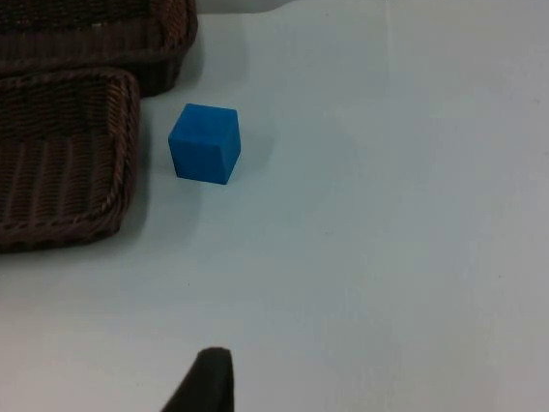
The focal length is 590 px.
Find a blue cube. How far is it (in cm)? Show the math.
Pixel: (205, 145)
Edges: (199, 180), (210, 106)
Span in the image = √((210 - 199)² + (180 - 106)²) = 75 px
True span ≈ 6.7 cm
Depth = focal length × true span / span in the image = 590 × 6.7 / 75 = 52.7 cm
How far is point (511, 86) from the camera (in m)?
0.60
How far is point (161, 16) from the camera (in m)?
0.68
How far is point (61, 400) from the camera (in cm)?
41.5
